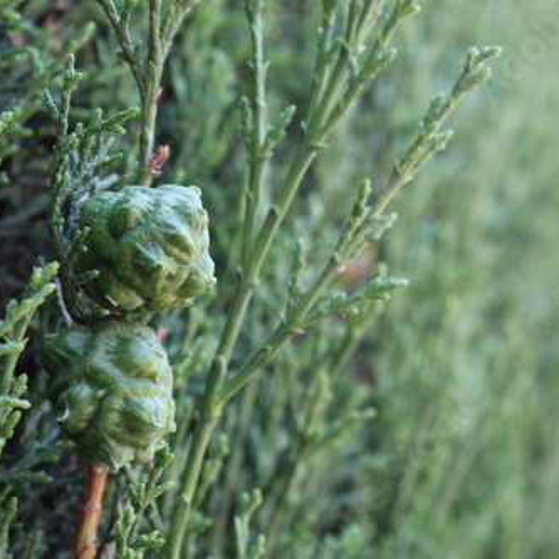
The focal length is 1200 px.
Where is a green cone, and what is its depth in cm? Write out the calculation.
Position in the image: (111, 390)
Edges: (88, 326), (136, 462)
Apparent size = sqrt((136 - 88)**2 + (462 - 326)**2) = 144 px
Physical size ~ 2.6 cm
Distance from the camera = focal length * physical size / apparent size = 1200 * 2.6 / 144 = 21.7 cm
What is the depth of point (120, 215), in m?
0.215
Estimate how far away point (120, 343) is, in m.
0.218
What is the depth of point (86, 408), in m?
0.214
